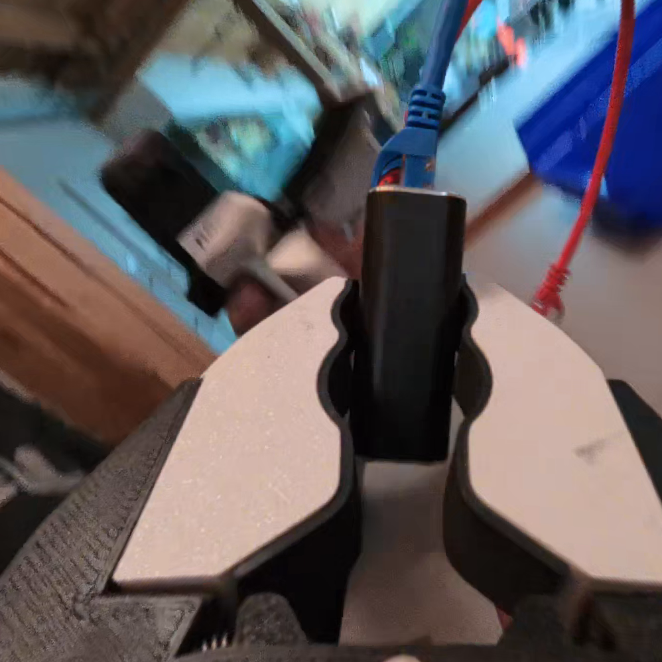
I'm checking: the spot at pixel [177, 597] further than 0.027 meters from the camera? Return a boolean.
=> true
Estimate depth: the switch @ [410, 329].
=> about 0.111 meters
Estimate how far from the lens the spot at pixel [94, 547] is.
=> about 0.072 meters
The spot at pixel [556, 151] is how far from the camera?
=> about 0.519 meters
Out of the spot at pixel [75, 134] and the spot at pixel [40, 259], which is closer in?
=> the spot at pixel [40, 259]
